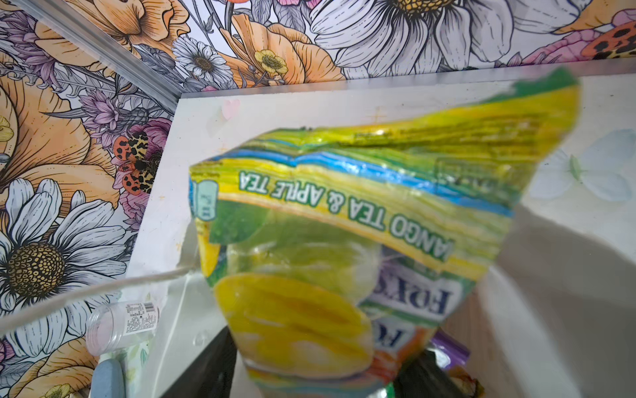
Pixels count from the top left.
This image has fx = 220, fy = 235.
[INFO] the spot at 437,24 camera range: 29 cm
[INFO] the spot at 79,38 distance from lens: 45 cm
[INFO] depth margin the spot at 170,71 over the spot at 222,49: 11 cm
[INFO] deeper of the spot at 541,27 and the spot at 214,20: the spot at 214,20
